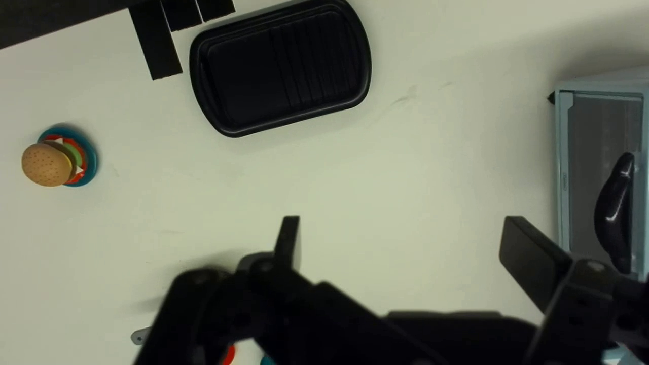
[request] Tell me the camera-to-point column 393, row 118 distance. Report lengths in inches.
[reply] approximately 22.1 inches
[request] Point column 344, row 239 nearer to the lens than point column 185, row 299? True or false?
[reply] false
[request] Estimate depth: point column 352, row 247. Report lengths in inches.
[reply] approximately 24.3 inches
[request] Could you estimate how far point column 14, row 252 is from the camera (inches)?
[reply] approximately 25.9 inches
